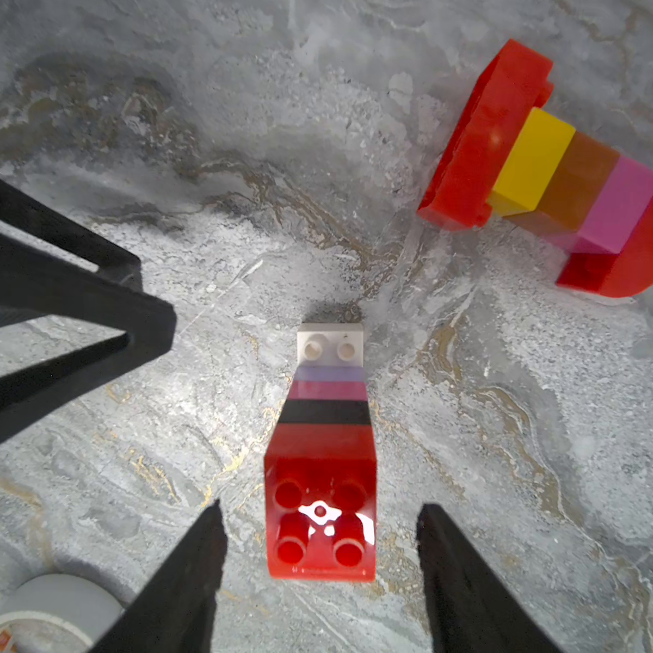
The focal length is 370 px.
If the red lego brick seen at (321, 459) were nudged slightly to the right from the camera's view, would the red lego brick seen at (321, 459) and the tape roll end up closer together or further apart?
Further apart
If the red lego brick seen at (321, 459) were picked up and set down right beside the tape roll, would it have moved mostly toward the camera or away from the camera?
Away from the camera
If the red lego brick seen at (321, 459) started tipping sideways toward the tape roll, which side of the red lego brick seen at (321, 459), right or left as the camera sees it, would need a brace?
Left
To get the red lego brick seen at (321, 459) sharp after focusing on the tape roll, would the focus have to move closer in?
Yes
